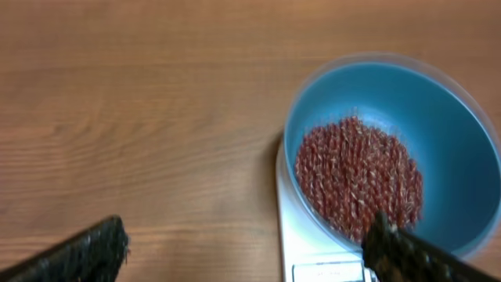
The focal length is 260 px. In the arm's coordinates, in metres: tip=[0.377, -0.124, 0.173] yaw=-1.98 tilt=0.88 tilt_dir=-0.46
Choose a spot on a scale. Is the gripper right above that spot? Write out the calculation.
Scale: pixel (317, 259)
Where the gripper would land: (238, 247)
Error right in the image: about 0.074 m
Error up in the image: about -0.010 m
Image right, in the arm's axes = (cos(yaw), sin(yaw)) = (cos(-1.98), sin(-1.98)) = (-0.398, -0.917)
Image up, in the arm's axes = (-sin(yaw), cos(yaw)) = (0.917, -0.398)
Move = error right * image right + error up * image up = 0.074 * (-0.398, -0.917) + (-0.010) * (0.917, -0.398) = (-0.039, -0.064) m
Target = tip + move = (0.377, -0.124) + (-0.039, -0.064) = (0.338, -0.188) m
Length of the move = sqrt((-0.039)^2 + (-0.064)^2) = 0.075 m
Lined up (within 0.02 m)? 0.075 >= 0.02, so no
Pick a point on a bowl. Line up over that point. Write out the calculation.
Bowl: pixel (402, 96)
Where the gripper would land: (238, 247)
Error right in the image: about 0.151 m
Error up in the image: about 0.132 m
Image right, in the arm's axes = (cos(yaw), sin(yaw)) = (cos(-1.98), sin(-1.98)) = (-0.398, -0.917)
Image up, in the arm's axes = (-sin(yaw), cos(yaw)) = (0.917, -0.398)
Move = error right * image right + error up * image up = 0.151 * (-0.398, -0.917) + 0.132 * (0.917, -0.398) = (0.061, -0.191) m
Target = tip + move = (0.377, -0.124) + (0.061, -0.191) = (0.438, -0.315) m
Length of the move = sqrt(0.061^2 + (-0.191)^2) = 0.201 m
Lined up already (within 0.02 m)? 0.201 >= 0.02, so no
